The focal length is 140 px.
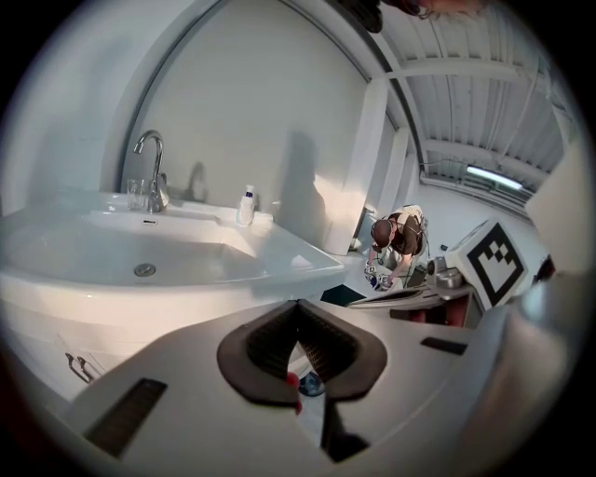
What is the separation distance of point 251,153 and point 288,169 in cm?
24.0

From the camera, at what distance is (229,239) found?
45.7 cm

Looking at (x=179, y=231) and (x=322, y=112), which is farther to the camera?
(x=322, y=112)

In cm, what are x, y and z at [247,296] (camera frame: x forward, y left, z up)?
(17.6, 6.7, -8.1)

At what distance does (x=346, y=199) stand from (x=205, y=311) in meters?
1.24

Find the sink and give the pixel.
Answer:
[140,252]

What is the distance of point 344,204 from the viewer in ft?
3.90

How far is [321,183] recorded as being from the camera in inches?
39.83

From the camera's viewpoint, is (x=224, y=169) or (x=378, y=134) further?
(x=378, y=134)

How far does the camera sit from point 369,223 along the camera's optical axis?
1799 mm

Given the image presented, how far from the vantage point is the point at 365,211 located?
1715mm

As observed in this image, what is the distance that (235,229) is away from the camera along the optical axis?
46.8 cm

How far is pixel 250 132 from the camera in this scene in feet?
1.94

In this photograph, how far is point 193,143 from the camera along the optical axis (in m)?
0.46

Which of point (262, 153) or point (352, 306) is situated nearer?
point (352, 306)

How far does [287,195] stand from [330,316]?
33.29 inches

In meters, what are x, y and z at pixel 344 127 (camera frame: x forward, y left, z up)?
(0.953, -0.390, 0.908)

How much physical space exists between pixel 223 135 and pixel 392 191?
1.98 m
